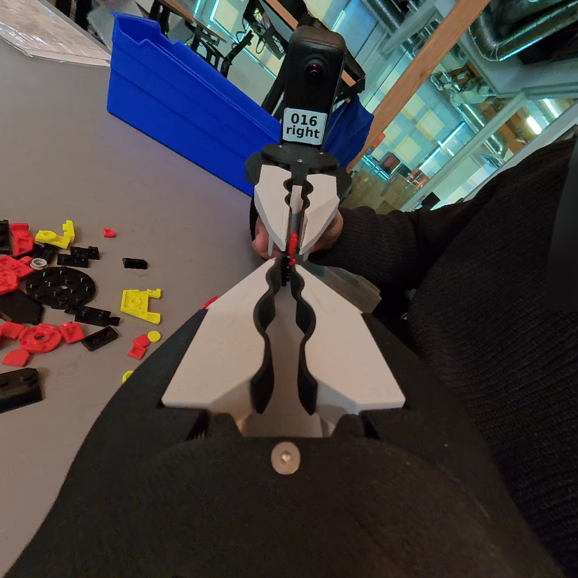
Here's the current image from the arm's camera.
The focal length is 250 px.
Input: What's the distance from my viewpoint to the spot at pixel (415, 27)?
A. 3.475 m
B. 6.747 m
C. 1.790 m
Output: A
Input: Estimate the distance from the camera to the spot at pixel (120, 62).
A. 0.297 m
B. 0.083 m
C. 0.044 m
D. 0.157 m
Output: A
Input: Can you estimate how far the spot at pixel (120, 62) is from the spot at pixel (415, 27)?
A. 8.667 m
B. 5.050 m
Output: B
Input: How far off is the spot at pixel (161, 368) from whoever took this picture?
A. 0.016 m
B. 0.026 m
C. 0.044 m
D. 0.073 m
Output: D
Input: Length of the straight line joining the spot at pixel (161, 368) and the spot at pixel (117, 285)?
A. 0.530 m
B. 0.141 m
C. 0.274 m
Output: B
